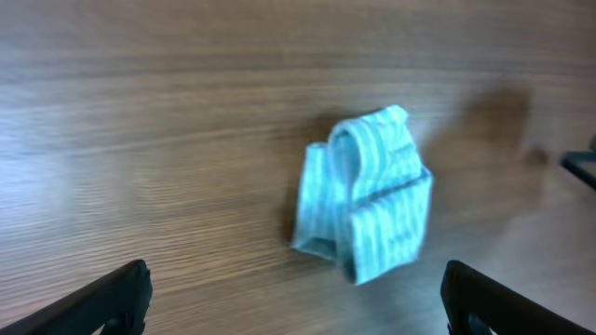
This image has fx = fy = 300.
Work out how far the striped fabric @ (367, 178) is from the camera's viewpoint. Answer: 8.5 inches, roughly.
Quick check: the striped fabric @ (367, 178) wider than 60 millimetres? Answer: yes
